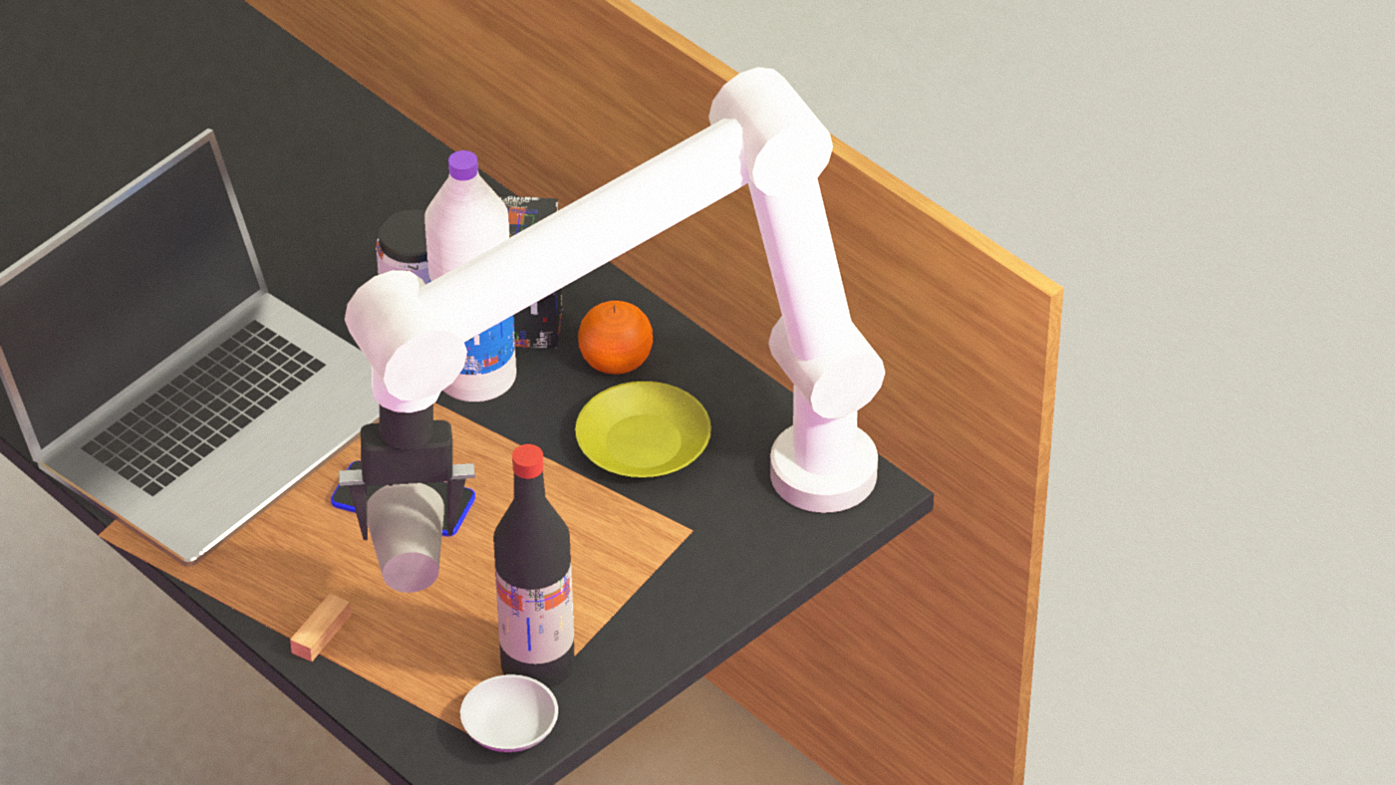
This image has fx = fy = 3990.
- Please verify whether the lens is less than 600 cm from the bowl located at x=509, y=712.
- yes
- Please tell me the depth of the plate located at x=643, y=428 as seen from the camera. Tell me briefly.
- 432 cm or so.
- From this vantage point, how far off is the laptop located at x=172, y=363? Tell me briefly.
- I'd estimate 438 cm.
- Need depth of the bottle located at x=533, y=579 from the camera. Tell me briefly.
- Around 394 cm.
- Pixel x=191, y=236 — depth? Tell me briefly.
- Close to 436 cm.
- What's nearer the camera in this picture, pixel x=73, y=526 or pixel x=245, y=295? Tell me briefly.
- Pixel x=245, y=295 is nearer the lens.
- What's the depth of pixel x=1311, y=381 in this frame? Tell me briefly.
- I'd estimate 558 cm.
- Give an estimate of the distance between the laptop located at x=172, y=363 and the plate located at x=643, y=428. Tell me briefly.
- Somewhere around 53 cm.
